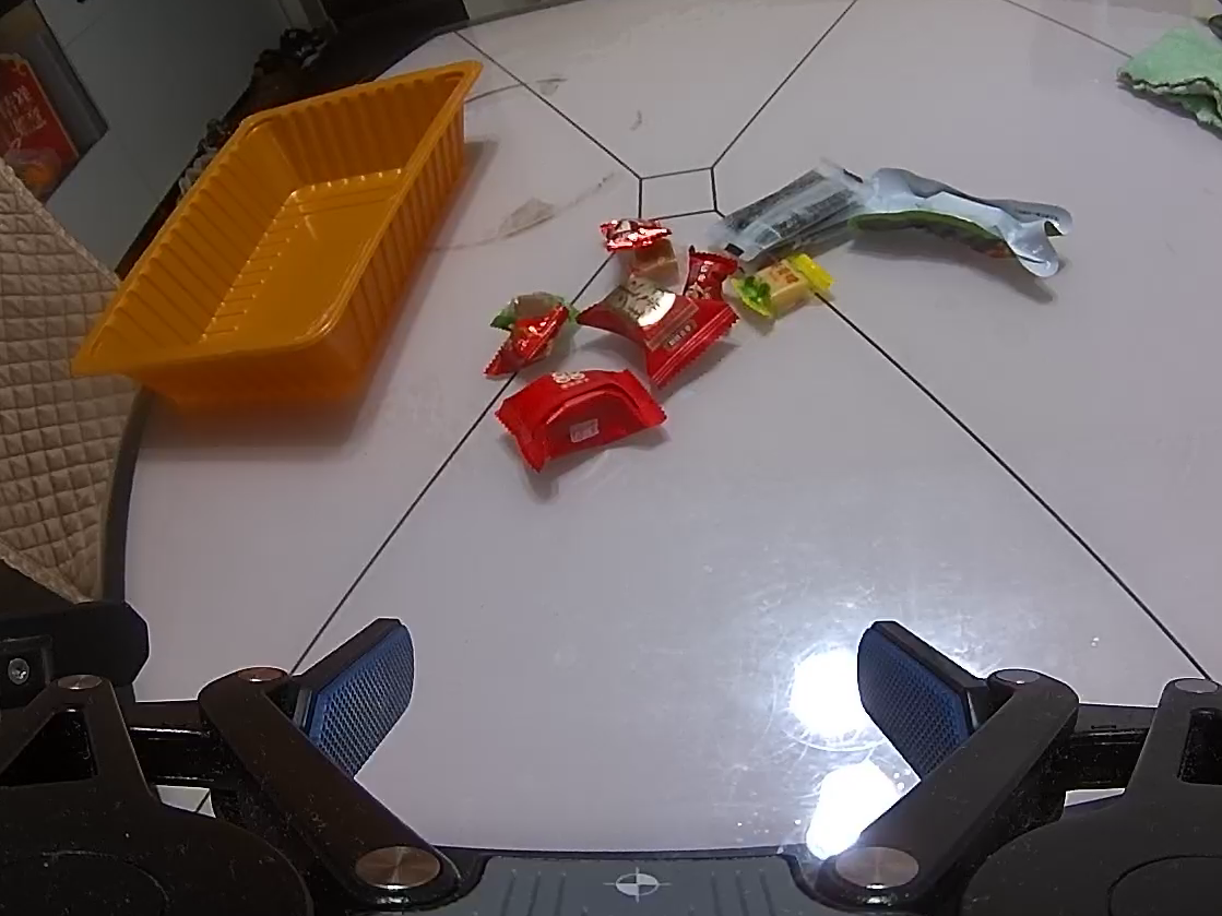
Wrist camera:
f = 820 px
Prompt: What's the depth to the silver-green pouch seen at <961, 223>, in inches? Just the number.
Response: 14.8

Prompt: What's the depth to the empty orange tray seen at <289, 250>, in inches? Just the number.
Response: 21.2

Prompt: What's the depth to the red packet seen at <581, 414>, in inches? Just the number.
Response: 14.0

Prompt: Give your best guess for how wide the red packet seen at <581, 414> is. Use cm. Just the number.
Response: 3.6

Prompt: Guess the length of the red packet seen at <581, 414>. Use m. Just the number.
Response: 0.064

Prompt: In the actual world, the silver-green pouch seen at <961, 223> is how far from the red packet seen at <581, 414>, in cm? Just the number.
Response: 21.0

